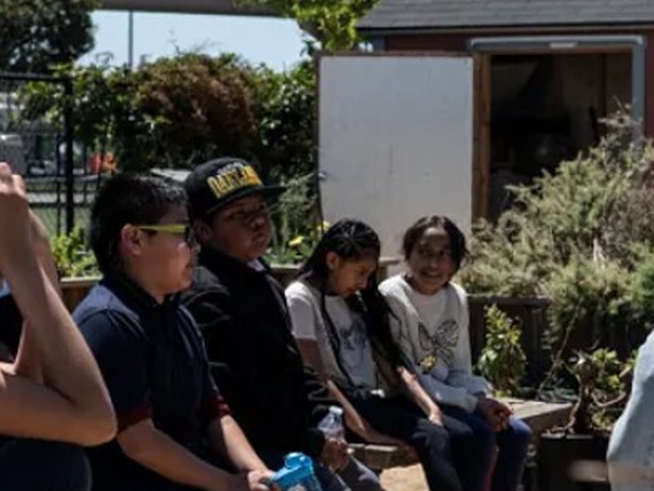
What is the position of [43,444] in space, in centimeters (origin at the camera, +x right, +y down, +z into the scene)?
(-52, 37, 359)

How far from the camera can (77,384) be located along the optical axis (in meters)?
3.53

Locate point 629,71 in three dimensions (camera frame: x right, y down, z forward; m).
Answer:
(3.45, -1.98, 22.17)

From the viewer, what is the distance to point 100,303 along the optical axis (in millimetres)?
4744

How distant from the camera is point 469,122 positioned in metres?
15.5

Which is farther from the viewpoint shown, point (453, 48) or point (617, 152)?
point (453, 48)

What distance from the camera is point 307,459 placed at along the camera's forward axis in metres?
5.01

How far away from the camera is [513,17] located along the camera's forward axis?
70.9 ft

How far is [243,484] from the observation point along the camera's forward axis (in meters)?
4.86

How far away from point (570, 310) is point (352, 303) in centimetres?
267

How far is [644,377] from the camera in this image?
15.6ft

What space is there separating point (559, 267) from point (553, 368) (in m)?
0.79

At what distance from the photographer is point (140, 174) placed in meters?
4.85

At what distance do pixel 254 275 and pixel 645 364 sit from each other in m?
1.37

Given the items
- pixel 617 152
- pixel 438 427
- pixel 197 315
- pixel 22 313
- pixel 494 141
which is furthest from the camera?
pixel 494 141

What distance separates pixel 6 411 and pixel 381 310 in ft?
13.0

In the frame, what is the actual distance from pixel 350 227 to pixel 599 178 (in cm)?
446

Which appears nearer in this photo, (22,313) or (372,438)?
(22,313)

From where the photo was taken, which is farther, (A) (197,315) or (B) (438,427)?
(B) (438,427)

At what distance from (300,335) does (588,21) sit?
15.1 m

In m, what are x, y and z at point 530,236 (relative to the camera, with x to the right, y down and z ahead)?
(1.14, -0.05, 10.92)

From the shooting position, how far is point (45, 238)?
12.2 feet

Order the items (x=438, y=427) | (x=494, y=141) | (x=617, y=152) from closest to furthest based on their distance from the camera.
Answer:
(x=438, y=427) < (x=617, y=152) < (x=494, y=141)
